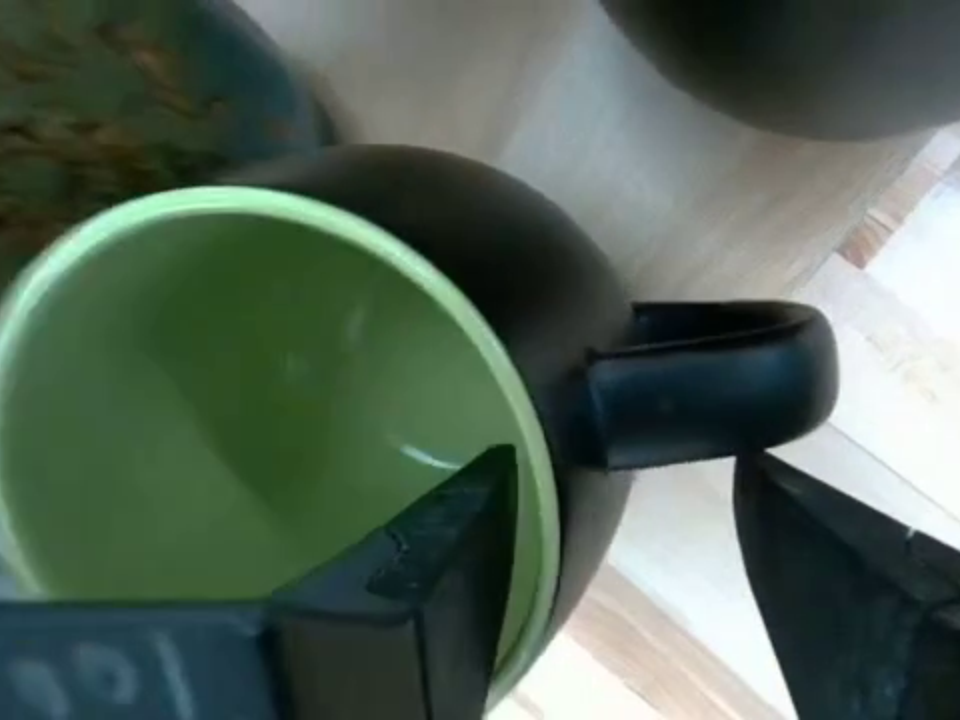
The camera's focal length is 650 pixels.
Q: State whether the green mug appears left or right of the gripper.
A: Aligning the TCP with the green mug requires a shift to the left.
Q: how much to move the arm left or right and up or down so it lines up with the handle
A: In the plane at right angles to the fingers, the tool must move to align with the handle by 0.7 cm to the right and 2.5 cm up.
Q: Tell me whether the jaws would still fall short of the green mug once pushed 8 cm along their axis. Return a boolean.
A: false
